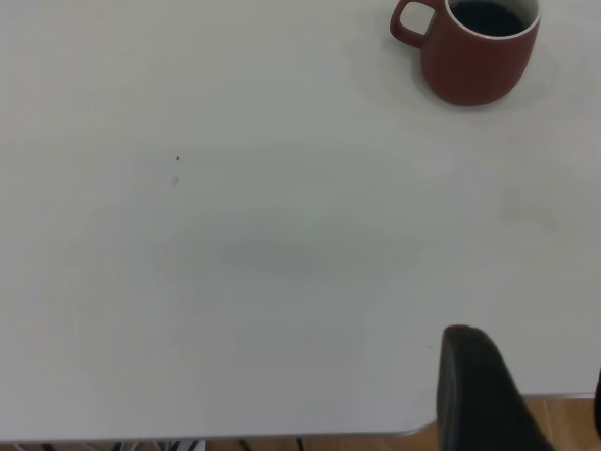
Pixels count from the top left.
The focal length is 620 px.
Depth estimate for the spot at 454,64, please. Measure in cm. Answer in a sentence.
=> The distance between the lens and the spot at 454,64 is 53.7 cm.
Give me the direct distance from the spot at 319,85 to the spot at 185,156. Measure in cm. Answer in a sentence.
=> The segment joining the spot at 319,85 and the spot at 185,156 has a length of 14.3 cm.
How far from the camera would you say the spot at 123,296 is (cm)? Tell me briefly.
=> The depth of the spot at 123,296 is 48.8 cm.
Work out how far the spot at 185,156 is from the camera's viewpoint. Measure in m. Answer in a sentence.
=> The distance from the camera to the spot at 185,156 is 0.548 m.
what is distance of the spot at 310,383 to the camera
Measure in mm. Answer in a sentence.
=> The spot at 310,383 has a depth from the camera of 456 mm.
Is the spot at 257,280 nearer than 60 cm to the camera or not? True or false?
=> true
